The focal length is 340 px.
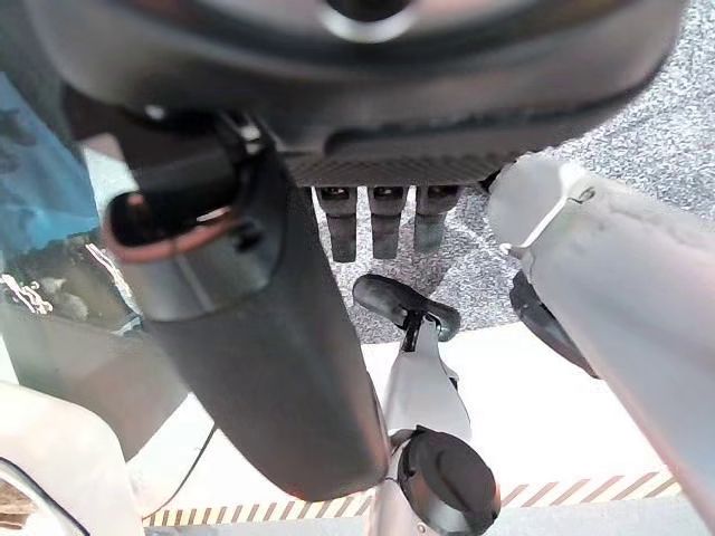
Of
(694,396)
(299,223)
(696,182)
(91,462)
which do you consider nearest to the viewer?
(299,223)

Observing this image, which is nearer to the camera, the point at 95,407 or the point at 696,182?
the point at 95,407

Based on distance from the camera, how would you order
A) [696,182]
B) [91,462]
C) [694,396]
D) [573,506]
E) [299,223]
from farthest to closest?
1. [573,506]
2. [696,182]
3. [91,462]
4. [694,396]
5. [299,223]

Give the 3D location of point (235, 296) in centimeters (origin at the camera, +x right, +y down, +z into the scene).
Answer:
(-2.2, 0.3, 6.1)

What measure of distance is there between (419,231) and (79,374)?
1.339 ft

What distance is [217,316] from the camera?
62 millimetres

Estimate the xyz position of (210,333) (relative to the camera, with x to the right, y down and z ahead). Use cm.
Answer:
(-2.7, 1.0, 6.4)

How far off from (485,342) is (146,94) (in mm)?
710

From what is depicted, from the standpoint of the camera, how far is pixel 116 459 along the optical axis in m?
0.345

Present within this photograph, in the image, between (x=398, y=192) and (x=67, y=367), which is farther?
(x=67, y=367)

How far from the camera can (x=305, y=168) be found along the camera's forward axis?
2.79 inches

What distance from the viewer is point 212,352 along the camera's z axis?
0.219 ft

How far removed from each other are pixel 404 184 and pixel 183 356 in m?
0.064

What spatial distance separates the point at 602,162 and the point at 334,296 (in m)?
0.640

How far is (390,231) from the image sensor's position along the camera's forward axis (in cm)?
16.3

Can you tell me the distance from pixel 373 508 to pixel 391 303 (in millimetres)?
386

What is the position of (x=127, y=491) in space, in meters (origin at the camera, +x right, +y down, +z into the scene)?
(-0.239, 0.225, 0.353)

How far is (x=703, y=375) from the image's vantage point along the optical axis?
0.415 ft

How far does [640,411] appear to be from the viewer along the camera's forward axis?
0.147 metres

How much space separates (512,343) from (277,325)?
2.282 ft

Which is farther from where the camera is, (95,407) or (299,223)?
(95,407)

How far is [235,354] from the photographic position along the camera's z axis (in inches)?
2.68

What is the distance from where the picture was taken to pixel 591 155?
53.9 cm
